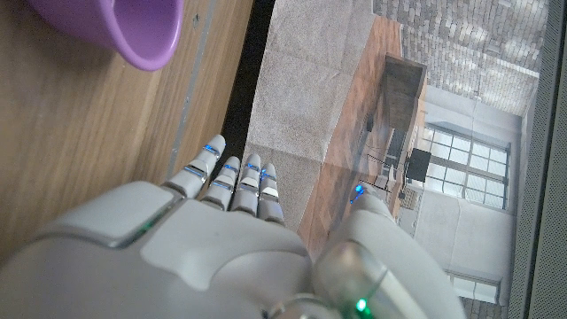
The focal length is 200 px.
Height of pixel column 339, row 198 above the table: 32.8 cm.
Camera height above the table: 10.8 cm.
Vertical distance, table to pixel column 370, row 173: 39.6 cm.
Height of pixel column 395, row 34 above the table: 38.3 cm.
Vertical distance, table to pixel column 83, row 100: 0.0 cm.
